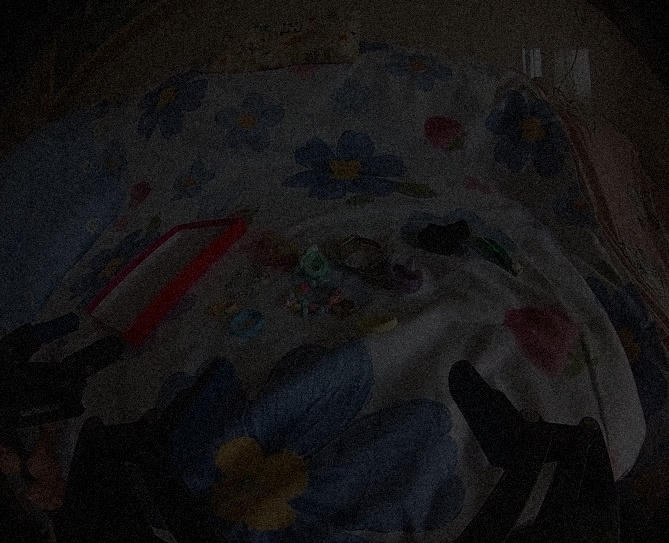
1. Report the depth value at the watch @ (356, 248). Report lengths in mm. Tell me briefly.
The watch @ (356, 248) is at a depth of 342 mm.
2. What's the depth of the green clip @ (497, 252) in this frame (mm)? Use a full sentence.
The green clip @ (497, 252) has a depth from the camera of 288 mm.
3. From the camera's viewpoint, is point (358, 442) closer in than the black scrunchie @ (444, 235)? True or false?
True
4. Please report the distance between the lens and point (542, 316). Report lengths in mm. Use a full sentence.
The estimated depth of point (542, 316) from the camera is 215 mm.
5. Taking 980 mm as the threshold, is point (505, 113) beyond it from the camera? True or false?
False
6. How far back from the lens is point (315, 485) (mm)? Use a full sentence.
The distance between the camera and point (315, 485) comes out to 124 mm.
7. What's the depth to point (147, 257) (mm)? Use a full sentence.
Seen from the camera, point (147, 257) lies at a depth of 425 mm.
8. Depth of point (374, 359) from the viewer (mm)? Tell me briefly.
From the lens, point (374, 359) is about 195 mm away.
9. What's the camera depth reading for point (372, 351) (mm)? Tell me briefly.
The z-distance from the camera to point (372, 351) is 197 mm.
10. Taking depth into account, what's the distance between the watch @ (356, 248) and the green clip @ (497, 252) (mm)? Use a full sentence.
The 3D distance between the watch @ (356, 248) and the green clip @ (497, 252) comes to 191 mm.
